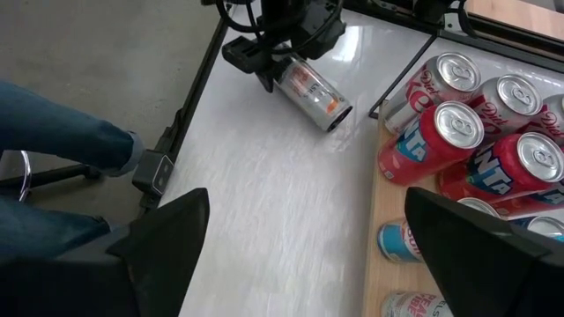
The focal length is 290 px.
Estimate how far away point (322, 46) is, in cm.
34.1
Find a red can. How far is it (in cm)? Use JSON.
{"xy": [441, 137], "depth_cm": 27.7}
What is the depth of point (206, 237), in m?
0.365
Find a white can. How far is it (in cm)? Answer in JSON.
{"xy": [406, 304], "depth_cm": 28.7}
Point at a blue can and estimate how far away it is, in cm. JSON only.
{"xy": [394, 239], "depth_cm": 31.2}
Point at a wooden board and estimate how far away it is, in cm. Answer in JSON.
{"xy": [390, 276], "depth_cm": 33.8}
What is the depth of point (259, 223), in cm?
38.1
